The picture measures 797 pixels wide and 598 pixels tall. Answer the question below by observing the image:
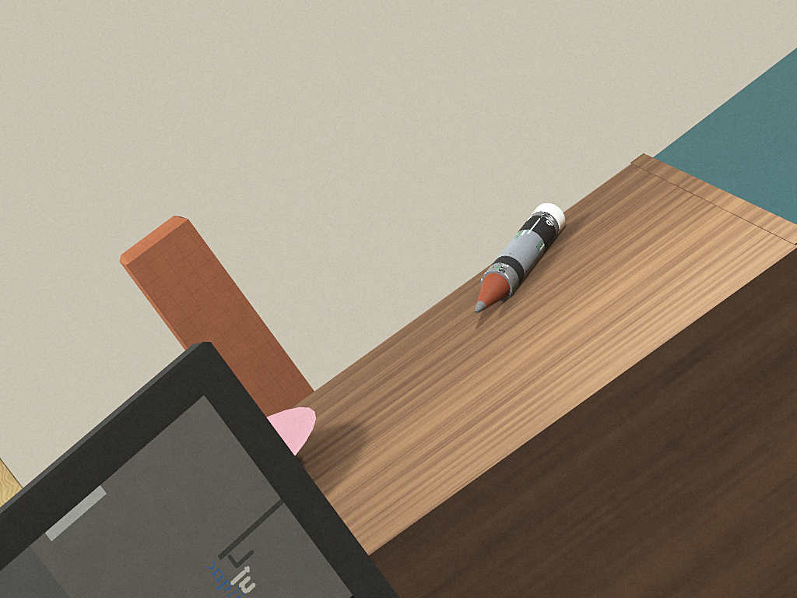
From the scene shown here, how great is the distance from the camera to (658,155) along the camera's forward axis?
553.0 centimetres

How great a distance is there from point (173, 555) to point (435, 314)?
58.1cm

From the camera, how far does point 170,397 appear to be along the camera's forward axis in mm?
547

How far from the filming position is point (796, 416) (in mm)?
873

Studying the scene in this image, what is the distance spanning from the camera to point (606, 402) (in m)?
0.864

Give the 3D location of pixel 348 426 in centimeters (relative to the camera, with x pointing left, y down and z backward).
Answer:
(2.1, 5.3, -103.9)

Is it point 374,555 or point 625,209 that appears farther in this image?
point 625,209

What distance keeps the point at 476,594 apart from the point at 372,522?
0.163 feet

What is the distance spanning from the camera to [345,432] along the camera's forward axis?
103.2 cm

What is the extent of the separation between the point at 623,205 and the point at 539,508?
0.240 m

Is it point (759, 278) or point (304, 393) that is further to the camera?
point (304, 393)

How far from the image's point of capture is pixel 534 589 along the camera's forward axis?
87.2 centimetres

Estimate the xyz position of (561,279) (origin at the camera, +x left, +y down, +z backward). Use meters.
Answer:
(-0.067, -0.008, -1.029)

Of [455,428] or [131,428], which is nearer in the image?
[131,428]

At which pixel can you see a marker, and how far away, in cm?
(520, 255), 106.6 cm

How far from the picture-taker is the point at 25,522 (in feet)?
1.731

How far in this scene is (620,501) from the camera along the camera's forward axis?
2.855ft

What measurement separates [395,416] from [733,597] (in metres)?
0.180
